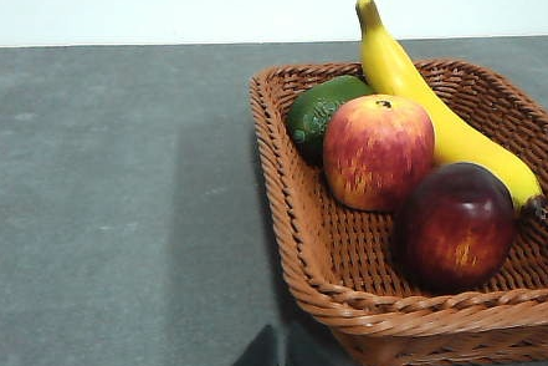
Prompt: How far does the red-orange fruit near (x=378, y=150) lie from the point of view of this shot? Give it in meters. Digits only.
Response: 0.33

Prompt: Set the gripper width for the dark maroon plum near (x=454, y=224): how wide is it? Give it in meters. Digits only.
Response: 0.05

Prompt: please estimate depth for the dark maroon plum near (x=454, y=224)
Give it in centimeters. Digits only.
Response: 27

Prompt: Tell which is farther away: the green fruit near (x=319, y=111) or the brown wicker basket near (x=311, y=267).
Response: green fruit

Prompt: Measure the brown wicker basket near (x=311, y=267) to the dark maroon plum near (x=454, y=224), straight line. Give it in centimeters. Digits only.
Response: 8

